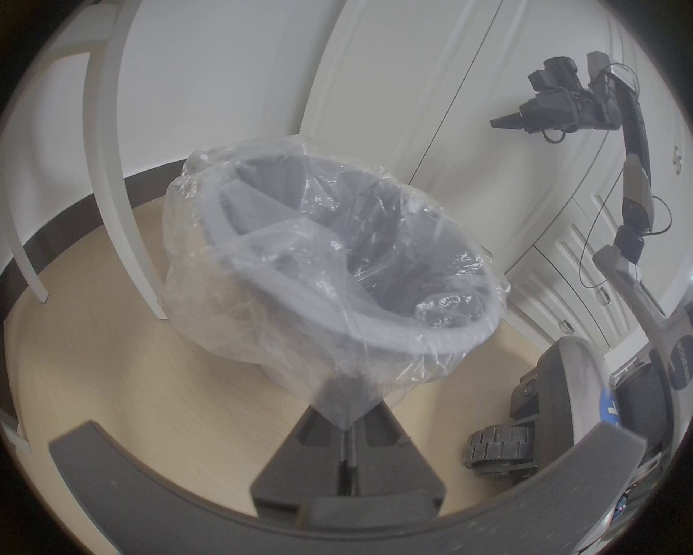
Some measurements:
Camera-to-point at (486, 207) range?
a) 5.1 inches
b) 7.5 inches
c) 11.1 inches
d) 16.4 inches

d) 16.4 inches

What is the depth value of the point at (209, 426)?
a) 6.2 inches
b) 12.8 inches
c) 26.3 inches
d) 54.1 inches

a) 6.2 inches

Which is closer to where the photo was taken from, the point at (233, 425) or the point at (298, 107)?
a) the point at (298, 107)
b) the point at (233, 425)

b) the point at (233, 425)

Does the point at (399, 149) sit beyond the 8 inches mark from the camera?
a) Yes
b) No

a) Yes

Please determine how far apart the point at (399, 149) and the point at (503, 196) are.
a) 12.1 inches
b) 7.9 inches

a) 12.1 inches

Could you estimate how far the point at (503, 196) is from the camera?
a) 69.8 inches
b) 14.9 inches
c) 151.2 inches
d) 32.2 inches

b) 14.9 inches

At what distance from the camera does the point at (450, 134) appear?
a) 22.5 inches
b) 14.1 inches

b) 14.1 inches

